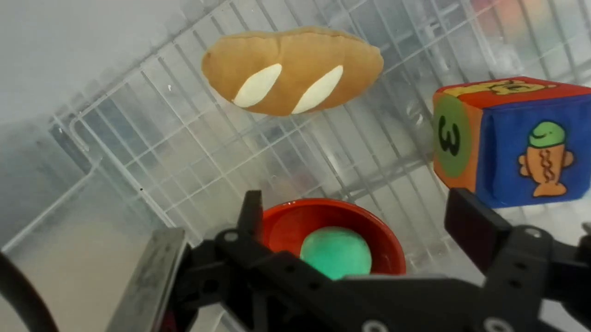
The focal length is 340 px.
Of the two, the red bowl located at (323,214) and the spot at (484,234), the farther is the red bowl located at (323,214).
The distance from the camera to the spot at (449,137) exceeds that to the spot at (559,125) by four centimetres.
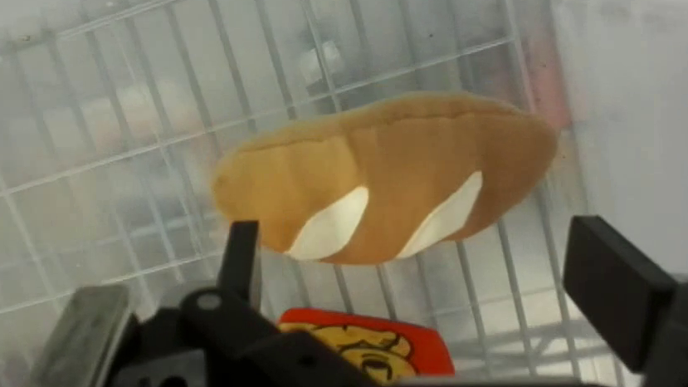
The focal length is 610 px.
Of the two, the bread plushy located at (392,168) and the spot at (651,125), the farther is the spot at (651,125).
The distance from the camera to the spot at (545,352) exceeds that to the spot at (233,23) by four centimetres.
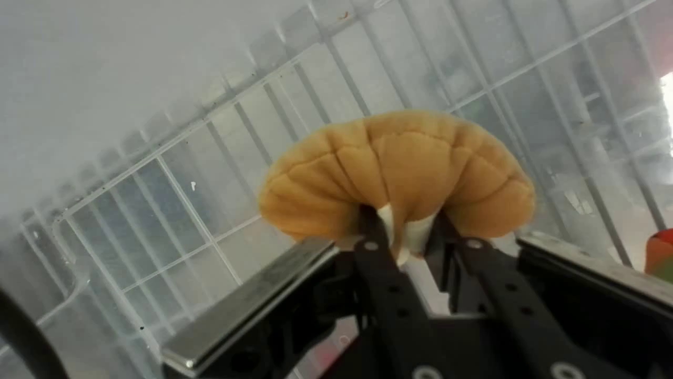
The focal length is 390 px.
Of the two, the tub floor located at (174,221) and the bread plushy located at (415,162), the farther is the tub floor.
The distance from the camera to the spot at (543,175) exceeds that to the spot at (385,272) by nine centimetres.
